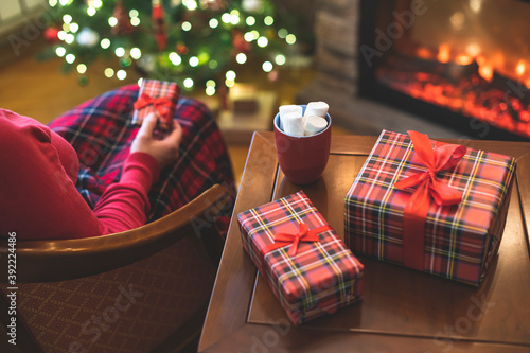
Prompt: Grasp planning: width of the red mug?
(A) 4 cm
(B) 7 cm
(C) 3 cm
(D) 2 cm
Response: B

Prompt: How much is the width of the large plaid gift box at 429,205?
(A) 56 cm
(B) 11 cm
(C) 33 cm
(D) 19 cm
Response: D

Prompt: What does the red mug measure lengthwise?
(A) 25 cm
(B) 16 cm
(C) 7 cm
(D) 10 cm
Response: D

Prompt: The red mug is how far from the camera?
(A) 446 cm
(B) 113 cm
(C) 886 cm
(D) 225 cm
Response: B

